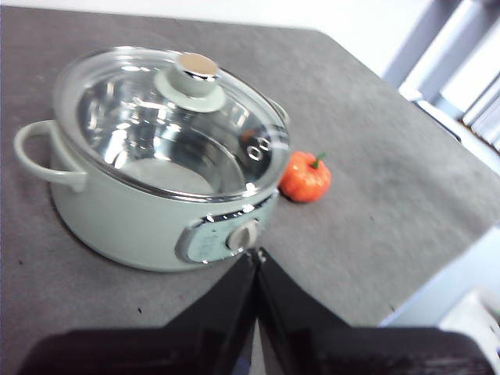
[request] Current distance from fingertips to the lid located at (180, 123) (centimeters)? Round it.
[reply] 37cm
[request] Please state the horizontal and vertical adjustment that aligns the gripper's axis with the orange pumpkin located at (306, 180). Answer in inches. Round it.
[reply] 3in to the right; 4in down
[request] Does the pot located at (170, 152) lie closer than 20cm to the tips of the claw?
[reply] no
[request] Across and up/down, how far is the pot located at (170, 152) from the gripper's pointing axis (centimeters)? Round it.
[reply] 12cm to the left; 6cm down
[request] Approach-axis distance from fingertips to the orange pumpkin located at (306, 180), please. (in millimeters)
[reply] 381mm
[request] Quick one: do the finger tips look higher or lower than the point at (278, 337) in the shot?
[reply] higher
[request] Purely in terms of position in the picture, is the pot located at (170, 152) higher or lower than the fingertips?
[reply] higher
